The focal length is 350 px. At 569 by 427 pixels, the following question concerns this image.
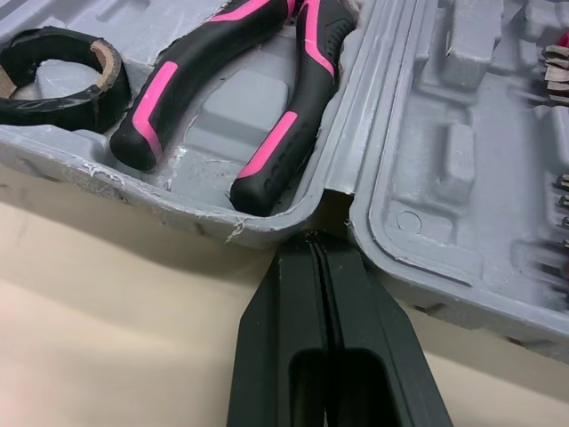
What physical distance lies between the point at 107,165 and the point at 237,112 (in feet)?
0.146

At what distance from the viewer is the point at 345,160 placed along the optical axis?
9.5 centimetres

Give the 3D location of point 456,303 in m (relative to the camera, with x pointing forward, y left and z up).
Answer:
(0.078, -0.039, -0.020)

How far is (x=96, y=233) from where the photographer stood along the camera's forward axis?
0.328 ft

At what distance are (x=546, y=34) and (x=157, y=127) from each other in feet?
0.535

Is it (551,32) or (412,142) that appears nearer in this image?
(412,142)

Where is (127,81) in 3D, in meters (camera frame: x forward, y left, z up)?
(0.116, 0.052, 0.045)

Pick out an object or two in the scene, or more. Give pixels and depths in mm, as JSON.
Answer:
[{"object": "pliers", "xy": [173, 93], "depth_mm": 105}, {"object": "tool case", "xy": [462, 160], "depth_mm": 110}]

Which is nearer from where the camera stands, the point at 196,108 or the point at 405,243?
the point at 405,243

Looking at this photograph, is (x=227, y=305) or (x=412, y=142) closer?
(x=227, y=305)

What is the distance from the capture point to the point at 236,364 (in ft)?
0.204

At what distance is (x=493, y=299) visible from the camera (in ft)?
0.251

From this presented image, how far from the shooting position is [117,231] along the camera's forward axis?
10.1 cm

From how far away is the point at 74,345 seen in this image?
0.085m

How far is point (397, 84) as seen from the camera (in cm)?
11.3

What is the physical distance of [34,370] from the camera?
82 millimetres

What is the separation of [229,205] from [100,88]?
53 millimetres

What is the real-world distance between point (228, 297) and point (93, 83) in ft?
0.278
